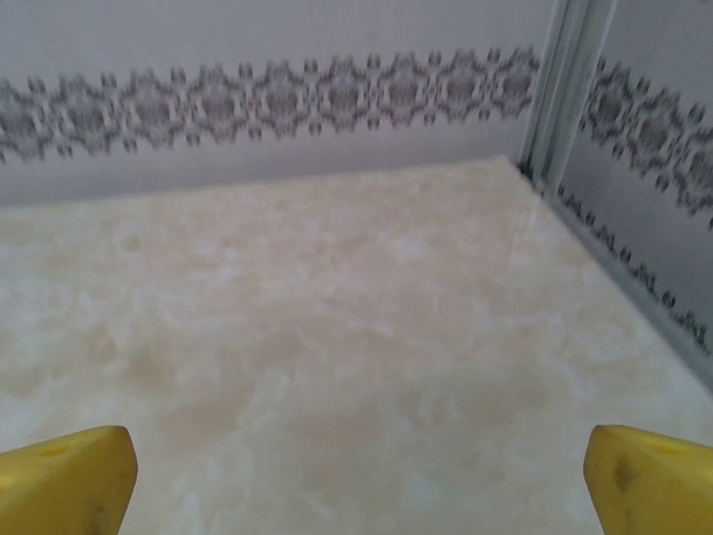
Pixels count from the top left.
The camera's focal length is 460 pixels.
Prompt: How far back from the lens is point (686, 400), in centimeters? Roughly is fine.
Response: In this image, the depth of point (686, 400) is roughly 27 cm.

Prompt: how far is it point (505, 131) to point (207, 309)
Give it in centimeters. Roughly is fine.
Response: Point (207, 309) lies at a distance from point (505, 131) of about 37 cm.

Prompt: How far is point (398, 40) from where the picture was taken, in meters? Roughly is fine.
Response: The estimated depth of point (398, 40) from the camera is 0.43 m.

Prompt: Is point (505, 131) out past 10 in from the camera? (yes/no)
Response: yes

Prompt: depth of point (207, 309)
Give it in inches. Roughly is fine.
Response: The distance between the lens and point (207, 309) is 13 in.

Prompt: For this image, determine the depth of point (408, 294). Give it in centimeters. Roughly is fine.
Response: Relative to the camera, point (408, 294) sits at a depth of 34 cm.

